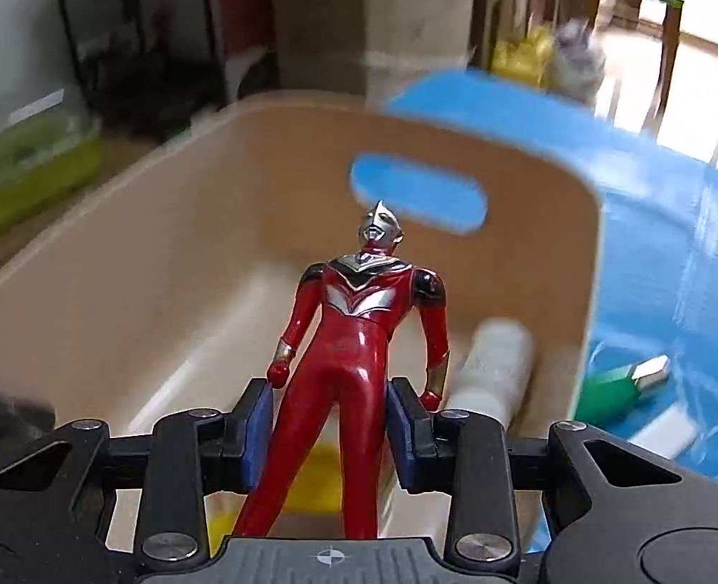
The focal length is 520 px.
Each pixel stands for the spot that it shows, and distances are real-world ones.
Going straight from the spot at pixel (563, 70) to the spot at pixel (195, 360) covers 1.598m.
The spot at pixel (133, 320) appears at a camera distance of 0.254m.
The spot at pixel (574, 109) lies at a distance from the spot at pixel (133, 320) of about 0.509m.
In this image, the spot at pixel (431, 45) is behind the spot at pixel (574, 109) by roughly 0.476m.
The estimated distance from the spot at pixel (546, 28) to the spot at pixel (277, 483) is 1.791m.
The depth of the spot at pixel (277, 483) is 0.118m.
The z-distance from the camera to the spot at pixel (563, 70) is 1.499m.
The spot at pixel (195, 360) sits 0.292m from the camera.
